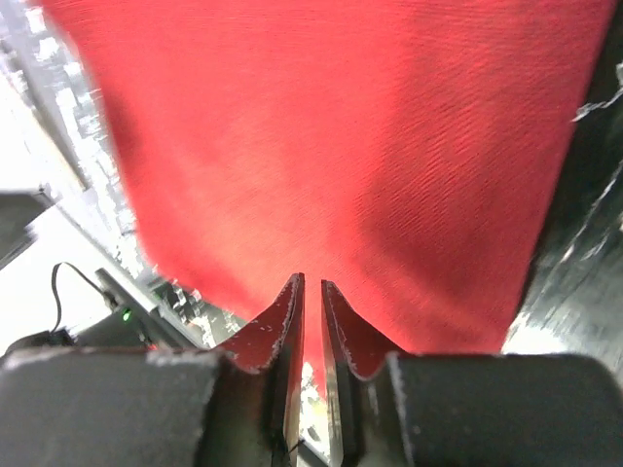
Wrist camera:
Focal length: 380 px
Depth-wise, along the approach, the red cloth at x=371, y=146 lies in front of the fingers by 27 mm.
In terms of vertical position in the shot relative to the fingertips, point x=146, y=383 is further down.
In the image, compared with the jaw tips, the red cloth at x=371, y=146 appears higher.
